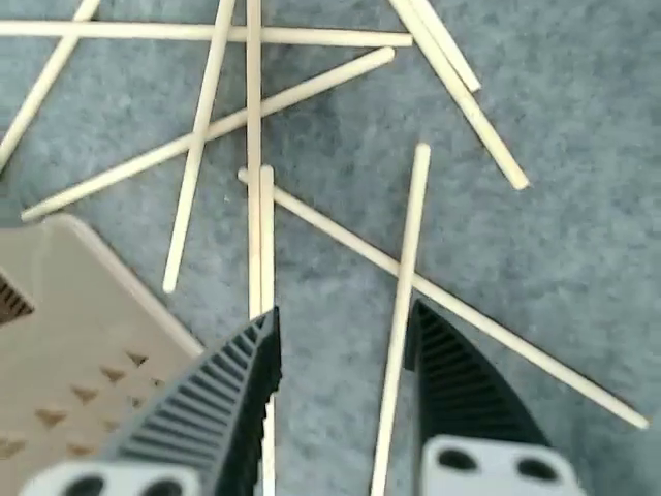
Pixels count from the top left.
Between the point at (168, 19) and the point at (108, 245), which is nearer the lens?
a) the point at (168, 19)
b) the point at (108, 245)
a

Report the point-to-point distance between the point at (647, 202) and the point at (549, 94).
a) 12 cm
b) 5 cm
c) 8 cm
b

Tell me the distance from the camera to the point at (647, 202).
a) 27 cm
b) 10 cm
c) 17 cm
c

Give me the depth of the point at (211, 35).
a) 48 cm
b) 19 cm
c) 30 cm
b

